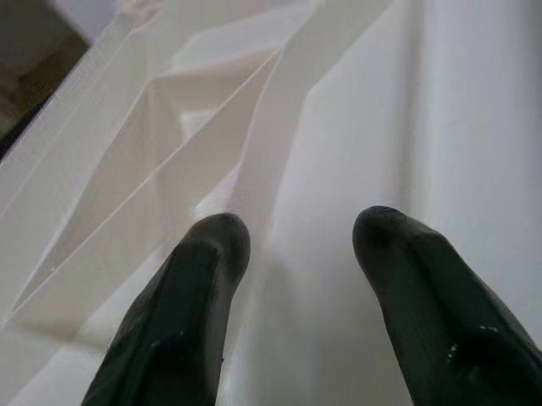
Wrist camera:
Operator: Not the pixel distance, the real one: how far is point (433, 27) from point (495, 135)? [meters] Round it.
Robot: 0.08 m
Operator: Which of point (495, 135) or point (290, 126) is the shorter distance from the camera?
Robot: point (495, 135)
Operator: Point (362, 224) and point (433, 27): which of them is farther from the lens?
Robot: point (433, 27)
Operator: what is distance between point (459, 264) and point (290, 126)
[meters] Round it.
Robot: 0.13 m
Operator: What's the camera depth reading for point (459, 264)? [meters] Round it.
Robot: 0.07 m
